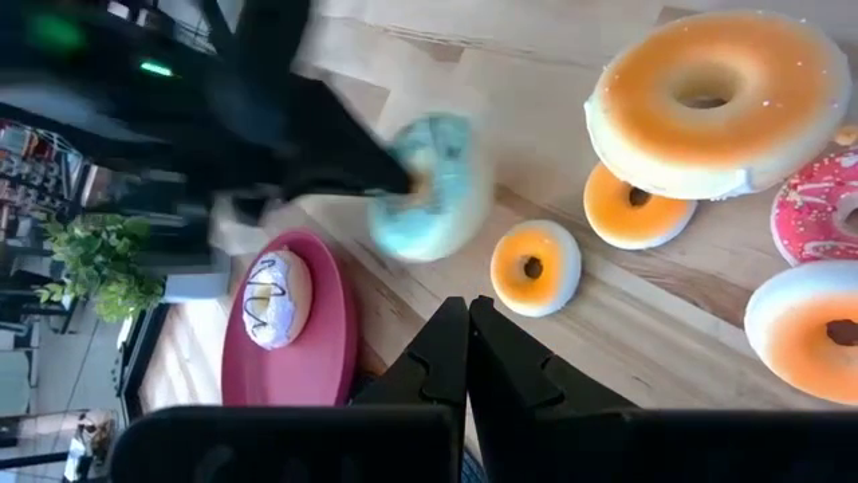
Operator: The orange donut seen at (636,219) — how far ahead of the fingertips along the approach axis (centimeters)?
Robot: 8.8
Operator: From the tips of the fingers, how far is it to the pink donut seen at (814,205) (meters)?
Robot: 0.134
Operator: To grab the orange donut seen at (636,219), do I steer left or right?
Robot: right
